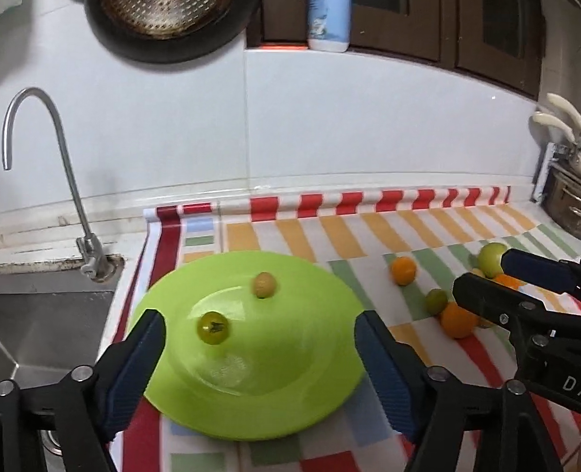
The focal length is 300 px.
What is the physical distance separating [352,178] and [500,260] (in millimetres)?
262

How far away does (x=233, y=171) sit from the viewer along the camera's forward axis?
1.384 feet

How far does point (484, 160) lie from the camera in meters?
0.52

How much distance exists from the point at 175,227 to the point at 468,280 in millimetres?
392

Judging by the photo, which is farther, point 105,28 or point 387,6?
point 387,6

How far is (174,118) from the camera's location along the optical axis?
0.36 metres

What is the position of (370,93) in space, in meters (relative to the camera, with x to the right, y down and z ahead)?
(0.123, -0.210, 0.400)

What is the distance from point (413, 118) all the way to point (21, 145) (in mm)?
628

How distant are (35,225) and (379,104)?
0.59 metres

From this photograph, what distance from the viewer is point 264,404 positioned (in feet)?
0.66

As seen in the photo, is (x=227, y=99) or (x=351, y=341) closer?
(x=351, y=341)

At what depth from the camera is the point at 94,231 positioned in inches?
15.55

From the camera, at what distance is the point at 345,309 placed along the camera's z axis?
284 mm

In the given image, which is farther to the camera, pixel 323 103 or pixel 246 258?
pixel 323 103

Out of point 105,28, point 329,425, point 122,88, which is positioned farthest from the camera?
point 122,88

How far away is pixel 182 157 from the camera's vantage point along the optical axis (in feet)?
1.28

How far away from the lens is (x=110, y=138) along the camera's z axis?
34.6 centimetres

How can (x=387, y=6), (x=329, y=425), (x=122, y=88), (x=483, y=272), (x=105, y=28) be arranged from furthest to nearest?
(x=387, y=6)
(x=483, y=272)
(x=122, y=88)
(x=105, y=28)
(x=329, y=425)

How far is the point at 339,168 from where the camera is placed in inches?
18.01

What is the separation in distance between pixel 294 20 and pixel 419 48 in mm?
240

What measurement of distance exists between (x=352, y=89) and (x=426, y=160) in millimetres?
194

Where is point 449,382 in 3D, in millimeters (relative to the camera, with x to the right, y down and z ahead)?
(47, 42, 70)

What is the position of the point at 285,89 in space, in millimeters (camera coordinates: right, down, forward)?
(-3, -199, 372)
